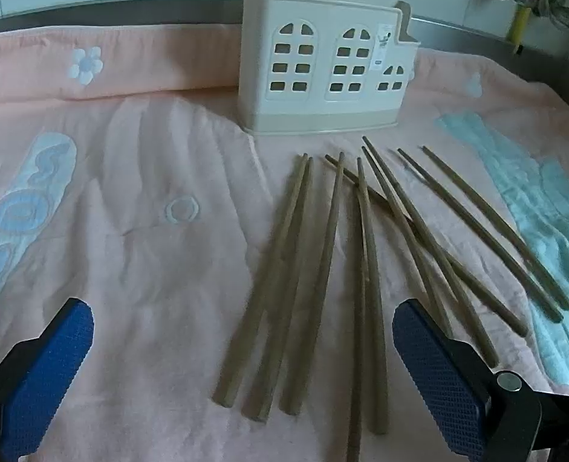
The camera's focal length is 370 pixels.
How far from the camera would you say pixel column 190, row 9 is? 14 in
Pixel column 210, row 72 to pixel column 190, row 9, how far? 3 in
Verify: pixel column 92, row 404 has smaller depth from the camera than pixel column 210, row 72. yes
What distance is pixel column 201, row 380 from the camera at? 7 in
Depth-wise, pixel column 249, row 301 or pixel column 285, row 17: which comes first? pixel column 249, row 301
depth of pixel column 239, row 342 8 in
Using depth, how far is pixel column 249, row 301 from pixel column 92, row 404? 4 in
